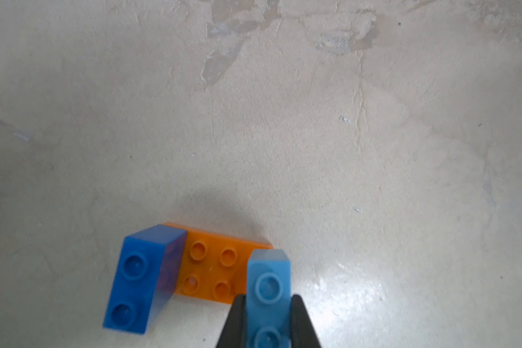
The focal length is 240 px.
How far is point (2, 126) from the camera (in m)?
0.133
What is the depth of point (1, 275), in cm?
12.6
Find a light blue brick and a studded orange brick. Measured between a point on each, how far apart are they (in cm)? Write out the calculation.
Light blue brick: at (269, 262), depth: about 8.8 cm
Studded orange brick: at (212, 278), depth: about 12.1 cm
Gap across the image: about 3.5 cm
Depth gap = 12.1 - 8.8 = 3.3 cm
Distance = sqrt(gap across the image^2 + depth gap^2) = sqrt(3.5^2 + 3.3^2) = 4.8 cm
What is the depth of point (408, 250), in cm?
14.5
